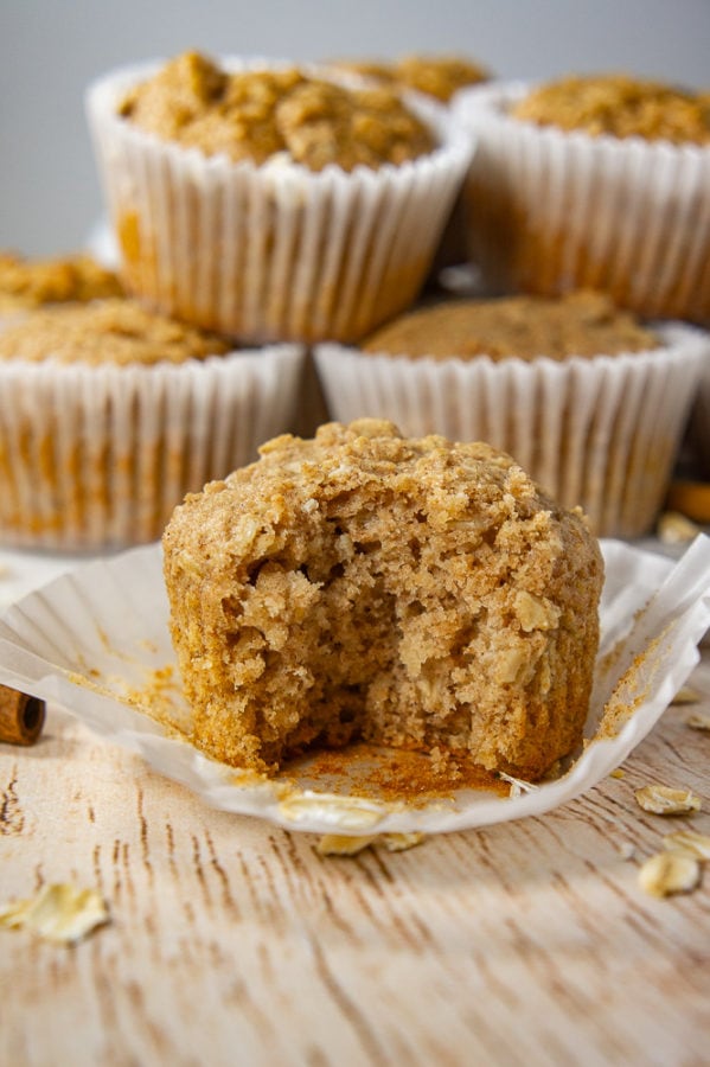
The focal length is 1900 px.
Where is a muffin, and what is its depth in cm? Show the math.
Pixel: (383, 605)
Edges: (166, 583), (596, 626)
Apparent size = √((596 - 166)² + (626 - 583)²) = 432 px
Physical size ≈ 6.4 cm
Depth = focal length · physical size / apparent size = 1900 · 6.4 / 432 = 28.1 cm
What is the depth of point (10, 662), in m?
0.278
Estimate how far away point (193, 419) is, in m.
0.381
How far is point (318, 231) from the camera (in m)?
0.381
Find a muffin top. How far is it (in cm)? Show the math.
Pixel: (275, 116)
Edges: (126, 97), (434, 140)
Apparent size = √((434 - 126)² + (140 - 97)²) = 311 px
Physical size ≈ 6.2 cm
Depth = focal length · physical size / apparent size = 1900 · 6.2 / 311 = 37.9 cm
